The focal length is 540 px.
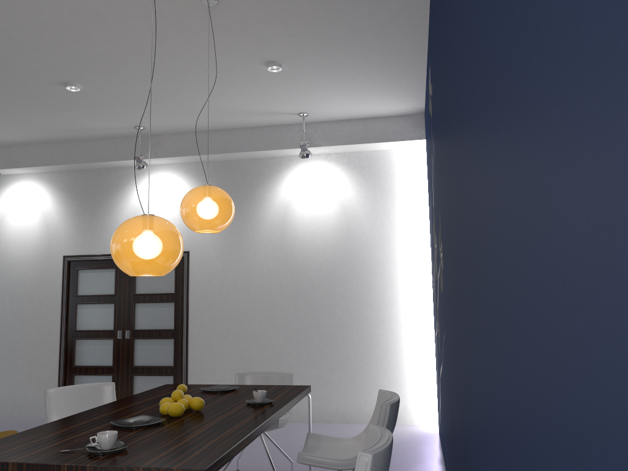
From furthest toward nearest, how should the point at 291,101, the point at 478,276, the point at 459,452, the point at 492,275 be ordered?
the point at 291,101 > the point at 459,452 > the point at 478,276 > the point at 492,275

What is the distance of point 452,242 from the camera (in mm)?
2653

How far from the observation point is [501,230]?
1.17m

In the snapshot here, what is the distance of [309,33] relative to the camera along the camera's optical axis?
14.2 feet

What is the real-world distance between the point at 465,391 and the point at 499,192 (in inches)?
52.5

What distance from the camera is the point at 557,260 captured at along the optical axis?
726mm

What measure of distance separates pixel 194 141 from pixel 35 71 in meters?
2.09

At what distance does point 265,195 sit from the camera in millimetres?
6752

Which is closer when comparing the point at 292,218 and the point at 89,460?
the point at 89,460

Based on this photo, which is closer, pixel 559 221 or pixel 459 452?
pixel 559 221

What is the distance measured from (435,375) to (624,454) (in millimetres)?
5881

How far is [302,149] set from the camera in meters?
6.09

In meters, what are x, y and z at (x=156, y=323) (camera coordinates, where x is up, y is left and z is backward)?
(-1.11, 1.99, -6.85)

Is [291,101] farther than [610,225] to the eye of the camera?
Yes

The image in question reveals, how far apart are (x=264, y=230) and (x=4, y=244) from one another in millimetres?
3633

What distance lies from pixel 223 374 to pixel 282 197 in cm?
227

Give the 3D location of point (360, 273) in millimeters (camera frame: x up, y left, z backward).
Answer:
(-453, -547, -6422)

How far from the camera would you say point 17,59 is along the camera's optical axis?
467cm

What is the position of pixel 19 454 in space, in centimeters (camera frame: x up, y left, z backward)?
(-89, 120, -221)

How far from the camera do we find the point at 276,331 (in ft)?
21.4

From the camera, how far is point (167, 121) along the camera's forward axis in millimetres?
6314

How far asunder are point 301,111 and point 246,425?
411cm

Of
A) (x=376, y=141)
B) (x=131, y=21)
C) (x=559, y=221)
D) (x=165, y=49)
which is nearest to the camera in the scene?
(x=559, y=221)
